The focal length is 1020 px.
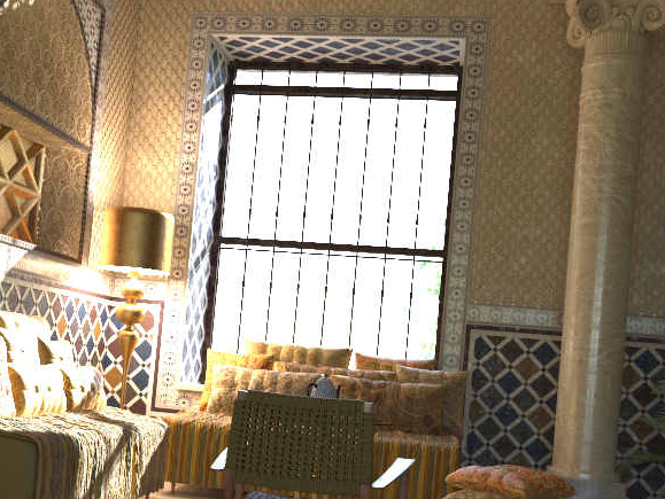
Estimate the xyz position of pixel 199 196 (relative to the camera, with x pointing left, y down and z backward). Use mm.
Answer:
(1507, -596, -11480)

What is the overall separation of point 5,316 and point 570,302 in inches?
206

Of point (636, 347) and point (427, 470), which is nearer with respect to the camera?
point (427, 470)

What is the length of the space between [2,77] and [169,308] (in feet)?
11.9

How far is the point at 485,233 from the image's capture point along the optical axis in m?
10.8

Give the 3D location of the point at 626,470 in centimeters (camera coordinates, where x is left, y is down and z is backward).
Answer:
(-294, 223, -1035)

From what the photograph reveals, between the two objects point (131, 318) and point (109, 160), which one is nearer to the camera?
point (131, 318)

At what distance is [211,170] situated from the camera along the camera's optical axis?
1195 centimetres

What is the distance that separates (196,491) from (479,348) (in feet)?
10.7

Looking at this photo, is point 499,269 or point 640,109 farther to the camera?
point 499,269

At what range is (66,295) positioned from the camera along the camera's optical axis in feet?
32.7

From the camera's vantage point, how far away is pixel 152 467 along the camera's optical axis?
8695 millimetres

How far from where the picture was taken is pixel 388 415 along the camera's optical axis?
992 cm

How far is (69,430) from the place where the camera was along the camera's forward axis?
23.1ft

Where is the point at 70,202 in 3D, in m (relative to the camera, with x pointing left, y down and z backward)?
(2.65, -0.48, -10.17)

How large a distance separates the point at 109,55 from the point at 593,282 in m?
5.45

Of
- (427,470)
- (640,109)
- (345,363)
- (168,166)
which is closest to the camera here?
(427,470)

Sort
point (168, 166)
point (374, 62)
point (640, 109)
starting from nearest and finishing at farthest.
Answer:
point (640, 109) → point (168, 166) → point (374, 62)

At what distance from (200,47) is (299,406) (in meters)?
7.81

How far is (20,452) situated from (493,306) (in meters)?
5.72

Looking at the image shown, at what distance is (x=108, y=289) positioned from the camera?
11.1 m

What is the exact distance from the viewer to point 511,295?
1073cm

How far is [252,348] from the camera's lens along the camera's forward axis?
1077cm
